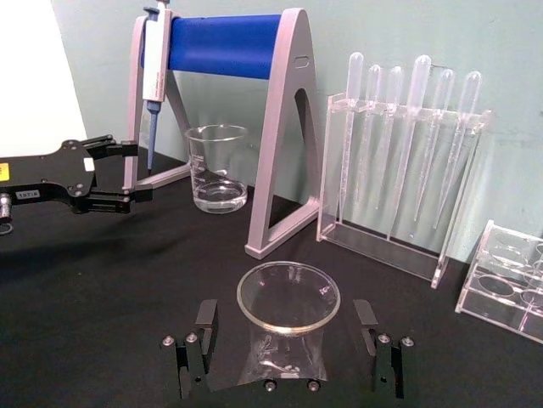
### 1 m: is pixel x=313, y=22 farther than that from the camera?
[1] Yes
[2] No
2

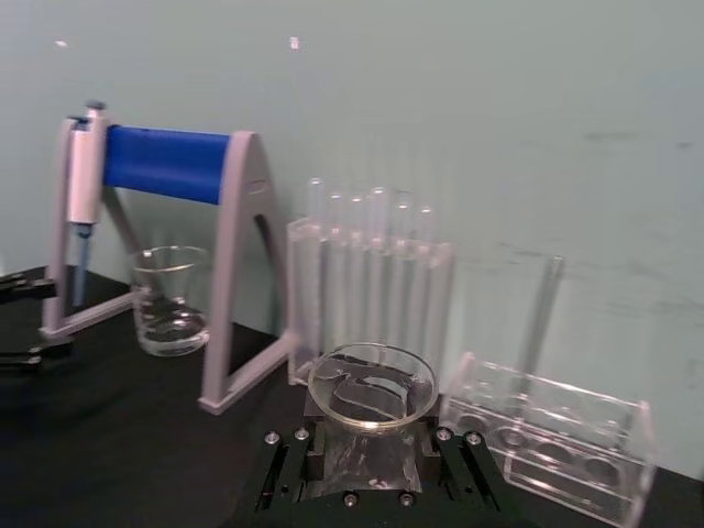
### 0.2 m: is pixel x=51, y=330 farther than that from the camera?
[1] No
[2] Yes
2

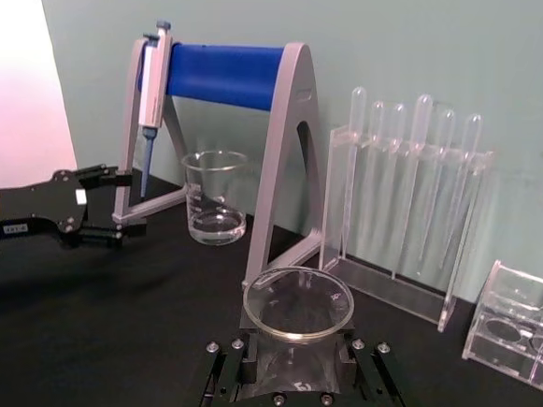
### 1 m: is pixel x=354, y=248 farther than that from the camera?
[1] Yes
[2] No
2

